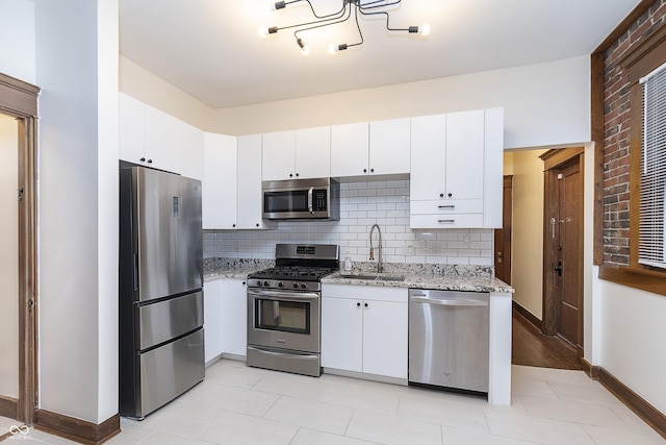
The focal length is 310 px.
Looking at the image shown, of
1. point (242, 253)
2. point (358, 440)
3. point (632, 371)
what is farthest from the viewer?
point (242, 253)

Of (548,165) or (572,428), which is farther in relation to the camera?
(548,165)

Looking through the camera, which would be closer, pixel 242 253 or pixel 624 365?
pixel 624 365

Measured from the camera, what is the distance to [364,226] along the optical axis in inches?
136

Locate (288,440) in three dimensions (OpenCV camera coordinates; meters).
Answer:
(-0.29, 1.42, 2.03)

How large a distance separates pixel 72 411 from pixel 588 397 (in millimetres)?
3857

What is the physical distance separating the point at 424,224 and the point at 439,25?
5.35 feet

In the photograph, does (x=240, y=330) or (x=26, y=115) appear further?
(x=240, y=330)

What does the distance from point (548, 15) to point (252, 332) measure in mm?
3668

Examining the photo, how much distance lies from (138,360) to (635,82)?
13.9ft

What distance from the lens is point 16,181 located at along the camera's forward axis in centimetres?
219

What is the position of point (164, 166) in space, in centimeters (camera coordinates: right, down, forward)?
(-154, -51, 284)

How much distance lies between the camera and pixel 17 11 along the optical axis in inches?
83.1

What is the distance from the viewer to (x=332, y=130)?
3162 mm

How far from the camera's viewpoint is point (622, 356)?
2.52 metres

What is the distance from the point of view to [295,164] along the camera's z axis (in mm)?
3293

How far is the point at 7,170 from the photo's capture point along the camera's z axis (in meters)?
2.24

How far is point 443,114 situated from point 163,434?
3389mm

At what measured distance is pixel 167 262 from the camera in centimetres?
241

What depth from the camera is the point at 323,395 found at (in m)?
2.58

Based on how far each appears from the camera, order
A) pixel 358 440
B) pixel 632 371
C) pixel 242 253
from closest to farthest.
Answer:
pixel 358 440
pixel 632 371
pixel 242 253

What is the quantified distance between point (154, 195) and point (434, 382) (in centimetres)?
268

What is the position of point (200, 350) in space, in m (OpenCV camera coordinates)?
(-1.18, 1.13, 2.75)
